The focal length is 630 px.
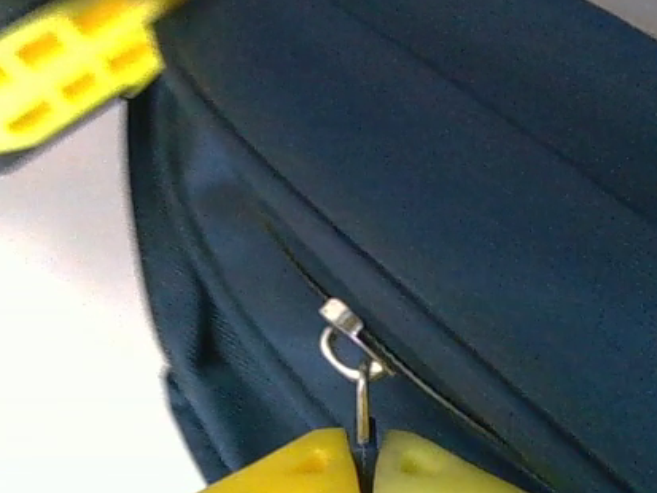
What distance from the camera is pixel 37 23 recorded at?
101mm

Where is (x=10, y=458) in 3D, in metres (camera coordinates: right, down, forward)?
(-0.157, 0.105, 0.315)

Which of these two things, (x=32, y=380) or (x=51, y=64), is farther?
(x=32, y=380)

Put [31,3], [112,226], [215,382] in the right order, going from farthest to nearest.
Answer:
[112,226], [215,382], [31,3]

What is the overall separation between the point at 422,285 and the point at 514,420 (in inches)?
0.84

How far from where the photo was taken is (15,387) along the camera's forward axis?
1.032 feet

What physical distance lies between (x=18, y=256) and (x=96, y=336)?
6.8 centimetres

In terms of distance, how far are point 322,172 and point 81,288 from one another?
22.1cm

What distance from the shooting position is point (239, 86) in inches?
4.49

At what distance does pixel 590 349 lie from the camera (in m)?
0.075

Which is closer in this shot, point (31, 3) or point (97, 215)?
point (31, 3)

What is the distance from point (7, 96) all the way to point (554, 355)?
0.321 ft

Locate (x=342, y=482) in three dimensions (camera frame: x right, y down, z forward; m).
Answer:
(0.002, 0.028, 0.075)

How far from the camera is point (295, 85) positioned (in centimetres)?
11.1

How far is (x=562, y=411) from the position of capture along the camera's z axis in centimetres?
7.4

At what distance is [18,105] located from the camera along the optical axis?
11.4cm

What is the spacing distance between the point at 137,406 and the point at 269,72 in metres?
0.200

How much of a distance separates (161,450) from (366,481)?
0.683 ft

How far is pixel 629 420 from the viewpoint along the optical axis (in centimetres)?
7.1

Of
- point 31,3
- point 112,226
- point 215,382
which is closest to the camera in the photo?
point 31,3

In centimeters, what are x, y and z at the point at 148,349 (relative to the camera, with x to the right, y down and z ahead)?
(-7.6, 4.3, 26.9)

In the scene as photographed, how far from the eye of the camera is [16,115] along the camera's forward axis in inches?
4.62
